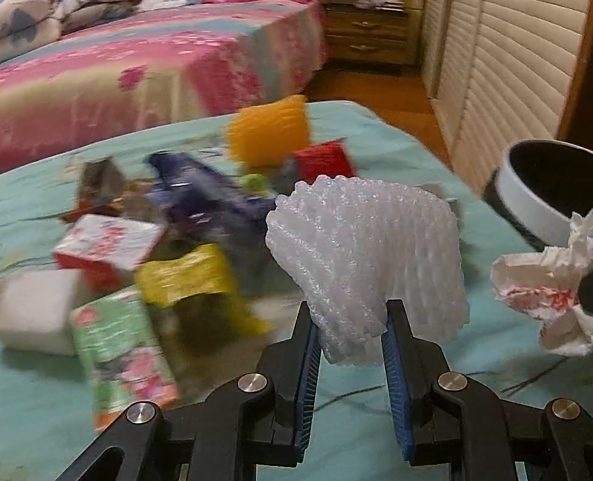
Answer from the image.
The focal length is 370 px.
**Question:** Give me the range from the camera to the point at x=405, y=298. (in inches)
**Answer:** 5.0in

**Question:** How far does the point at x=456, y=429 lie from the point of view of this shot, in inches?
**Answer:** 2.6in

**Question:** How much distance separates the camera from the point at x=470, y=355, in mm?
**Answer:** 182mm

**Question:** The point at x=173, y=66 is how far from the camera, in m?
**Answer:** 0.640m

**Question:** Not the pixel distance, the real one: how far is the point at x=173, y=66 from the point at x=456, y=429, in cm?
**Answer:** 73.2cm

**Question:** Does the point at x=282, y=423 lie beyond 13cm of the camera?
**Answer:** no

